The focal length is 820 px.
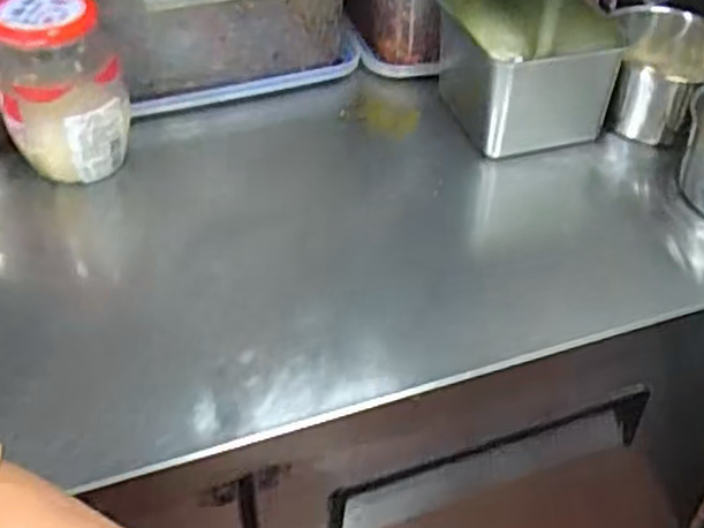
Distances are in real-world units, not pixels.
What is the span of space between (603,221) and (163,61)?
0.459 m

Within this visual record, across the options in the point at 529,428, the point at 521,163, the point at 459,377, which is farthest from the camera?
the point at 521,163

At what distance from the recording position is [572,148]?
0.802 meters

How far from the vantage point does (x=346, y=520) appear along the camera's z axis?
28.57 inches

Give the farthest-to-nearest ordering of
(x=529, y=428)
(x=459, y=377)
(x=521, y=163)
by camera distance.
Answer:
(x=521, y=163) → (x=529, y=428) → (x=459, y=377)

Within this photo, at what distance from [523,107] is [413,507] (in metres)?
0.379

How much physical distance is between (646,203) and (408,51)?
1.003ft

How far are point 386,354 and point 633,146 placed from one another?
37.3cm

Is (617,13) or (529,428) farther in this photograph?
(617,13)

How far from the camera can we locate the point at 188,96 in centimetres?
82.7

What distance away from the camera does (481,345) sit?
0.640 metres

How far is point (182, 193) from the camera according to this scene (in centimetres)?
78.0

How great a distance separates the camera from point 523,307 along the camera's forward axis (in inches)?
26.98

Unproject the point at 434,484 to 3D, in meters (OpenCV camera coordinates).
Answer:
(0.074, 0.193, 0.729)

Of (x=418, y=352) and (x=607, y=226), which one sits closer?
(x=418, y=352)

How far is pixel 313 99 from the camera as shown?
863 millimetres

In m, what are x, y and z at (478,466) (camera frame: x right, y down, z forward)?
(0.114, 0.180, 0.737)

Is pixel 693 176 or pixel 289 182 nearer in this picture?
pixel 693 176

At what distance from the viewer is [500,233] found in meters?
0.782

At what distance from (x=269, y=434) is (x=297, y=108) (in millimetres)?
392

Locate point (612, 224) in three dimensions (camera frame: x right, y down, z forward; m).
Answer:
(0.246, -0.037, 0.752)

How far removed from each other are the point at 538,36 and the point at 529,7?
1.39 inches

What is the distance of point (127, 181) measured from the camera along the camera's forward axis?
0.766 metres
